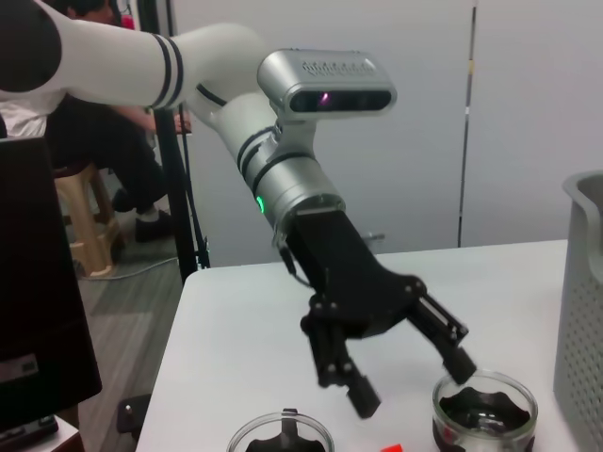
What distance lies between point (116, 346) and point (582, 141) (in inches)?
61.63

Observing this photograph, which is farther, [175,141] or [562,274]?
[175,141]

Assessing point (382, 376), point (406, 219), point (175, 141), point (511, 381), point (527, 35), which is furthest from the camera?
point (175, 141)

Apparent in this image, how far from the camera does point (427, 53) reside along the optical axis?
29.07 inches

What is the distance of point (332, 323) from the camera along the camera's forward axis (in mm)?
365

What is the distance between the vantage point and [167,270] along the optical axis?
7.506 feet

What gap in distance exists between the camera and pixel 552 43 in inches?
28.09

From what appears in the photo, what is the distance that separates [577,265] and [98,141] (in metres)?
2.09

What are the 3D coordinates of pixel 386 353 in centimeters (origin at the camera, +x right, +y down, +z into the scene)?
(7.8, 12.2, 55.9)

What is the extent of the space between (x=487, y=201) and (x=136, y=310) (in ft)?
5.06

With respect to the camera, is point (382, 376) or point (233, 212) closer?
point (382, 376)

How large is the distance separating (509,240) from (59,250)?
1.989 ft

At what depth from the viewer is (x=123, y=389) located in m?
1.69

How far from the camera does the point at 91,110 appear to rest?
7.072 feet

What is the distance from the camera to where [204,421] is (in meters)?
0.49

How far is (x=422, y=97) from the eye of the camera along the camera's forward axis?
2.508 ft

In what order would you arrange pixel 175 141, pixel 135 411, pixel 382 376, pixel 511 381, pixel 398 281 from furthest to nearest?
pixel 135 411 → pixel 175 141 → pixel 382 376 → pixel 511 381 → pixel 398 281

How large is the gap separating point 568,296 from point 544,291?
219 mm

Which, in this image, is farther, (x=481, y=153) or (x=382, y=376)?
(x=481, y=153)

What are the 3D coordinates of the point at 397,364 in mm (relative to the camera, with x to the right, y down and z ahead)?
(85, 129, 541)

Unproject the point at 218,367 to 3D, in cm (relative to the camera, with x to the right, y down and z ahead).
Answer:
(-8.7, 13.6, 56.0)

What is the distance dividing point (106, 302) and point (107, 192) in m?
0.54

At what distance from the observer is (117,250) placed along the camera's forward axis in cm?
246.9
